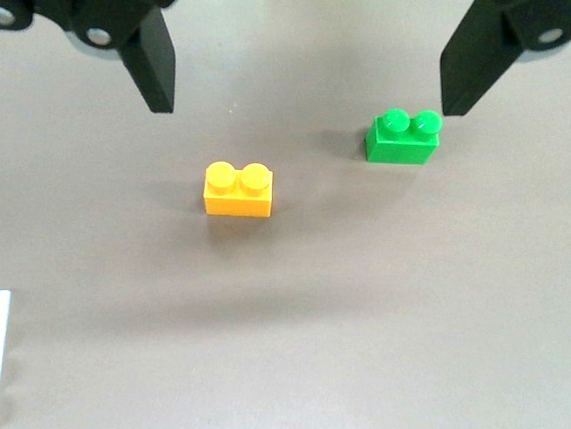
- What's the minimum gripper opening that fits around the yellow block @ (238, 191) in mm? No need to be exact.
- Approximately 63 mm
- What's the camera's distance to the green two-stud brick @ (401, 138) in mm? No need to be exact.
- Approximately 441 mm
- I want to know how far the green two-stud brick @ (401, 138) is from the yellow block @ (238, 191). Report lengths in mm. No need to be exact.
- Approximately 169 mm
